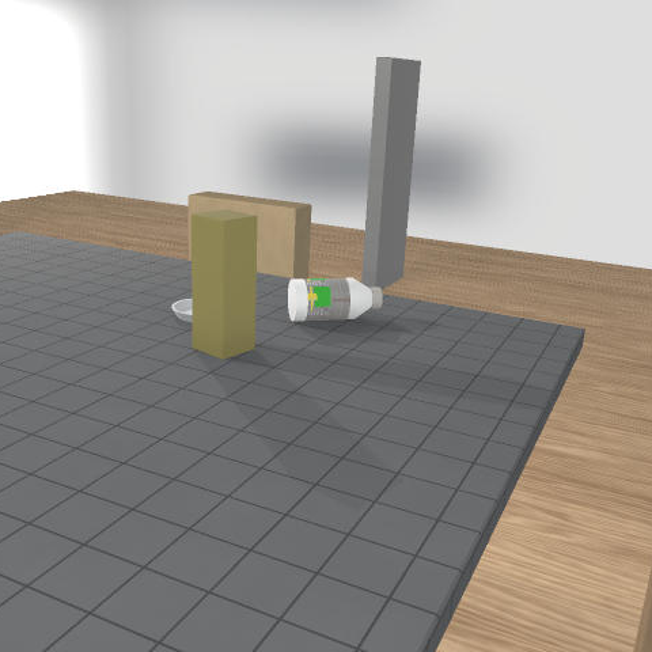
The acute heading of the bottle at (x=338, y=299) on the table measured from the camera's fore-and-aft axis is 74 deg.
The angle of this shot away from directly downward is 72 deg.
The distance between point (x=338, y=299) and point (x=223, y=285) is 204mm.
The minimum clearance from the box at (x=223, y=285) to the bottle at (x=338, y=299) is 99mm.
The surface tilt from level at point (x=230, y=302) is 90 deg.
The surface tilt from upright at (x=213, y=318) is 0 deg.
